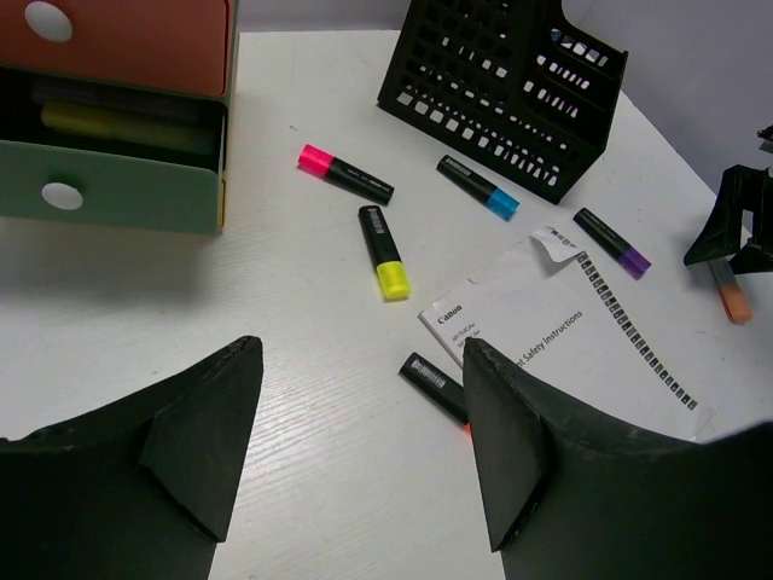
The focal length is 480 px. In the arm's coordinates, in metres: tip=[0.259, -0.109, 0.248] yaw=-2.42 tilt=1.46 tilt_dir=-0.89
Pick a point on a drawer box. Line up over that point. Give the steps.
Drawer box: at (162, 45)
Spot straight below the gripper: (275, 487)
Gap right in the image ≈ -0.111 m
Gap up in the image ≈ 0.205 m
Image right, in the arm's axes = (cos(yaw), sin(yaw)) = (cos(-2.42), sin(-2.42)) = (-0.751, -0.661)
Image up, in the arm's axes = (-sin(yaw), cos(yaw)) = (0.661, -0.751)
Move = gap right · image right + gap up · image up = -0.111 · (-0.751, -0.661) + 0.205 · (0.661, -0.751) = (0.219, -0.081) m
Target = tip + move = (0.259, -0.109) + (0.219, -0.081) = (0.478, -0.190) m
Length of the move = √(0.219² + (-0.081)²) = 0.233 m
Lined up before moving (within 0.02 m)? 0.233 ≥ 0.02, so no
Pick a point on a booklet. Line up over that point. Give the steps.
Booklet: at (546, 308)
Spot straight below the gripper: (275, 487)
Gap right in the image ≈ 0.246 m
Gap up in the image ≈ 0.177 m
Image right, in the arm's axes = (cos(yaw), sin(yaw)) = (cos(-2.42), sin(-2.42)) = (-0.751, -0.661)
Image up, in the arm's axes = (-sin(yaw), cos(yaw)) = (0.661, -0.751)
Move = gap right · image right + gap up · image up = 0.246 · (-0.751, -0.661) + 0.177 · (0.661, -0.751) = (-0.068, -0.296) m
Target = tip + move = (0.259, -0.109) + (-0.068, -0.296) = (0.191, -0.405) m
Length of the move = √((-0.068)² + (-0.296)²) = 0.304 m
Lined up before moving (within 0.02 m)? 0.304 ≥ 0.02, so no
